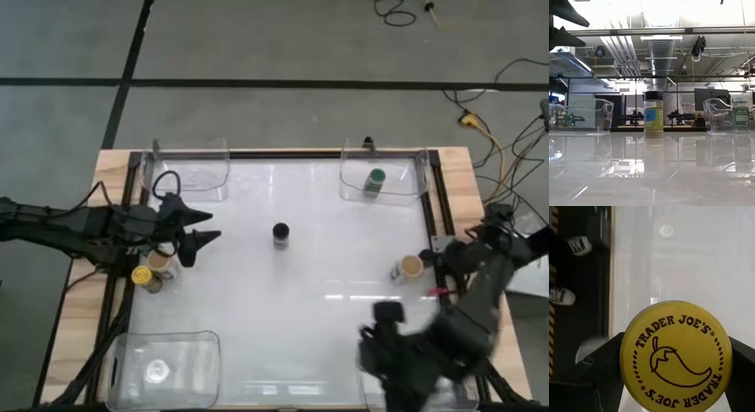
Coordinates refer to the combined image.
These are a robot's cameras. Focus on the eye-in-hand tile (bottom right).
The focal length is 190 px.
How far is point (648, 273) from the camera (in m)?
0.352
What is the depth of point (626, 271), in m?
0.354
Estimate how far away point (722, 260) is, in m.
0.347
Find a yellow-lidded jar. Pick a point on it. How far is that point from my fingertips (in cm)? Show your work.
Where the fingertips would meet: at (674, 342), depth ≈ 10.9 cm
Yellow-lidded jar: at (674, 359), depth ≈ 7.7 cm
Forward = object depth - fingertip depth = 7.7 - 10.9 = -3.2 cm
Right of the fingertips ≈ -0.3 cm
Down from the fingertips ≈ 0.1 cm
Distance = √(forward² + right² + down²) = √((-3.2)² + (-0.3)² + 0.1²) = 3.2 cm
